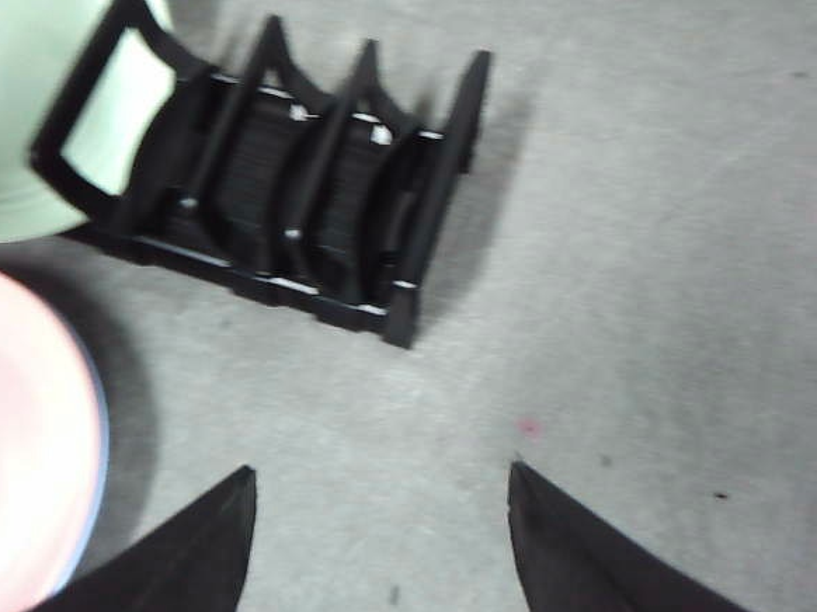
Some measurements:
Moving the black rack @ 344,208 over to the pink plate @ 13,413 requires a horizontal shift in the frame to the left.
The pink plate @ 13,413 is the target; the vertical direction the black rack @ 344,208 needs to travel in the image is down.
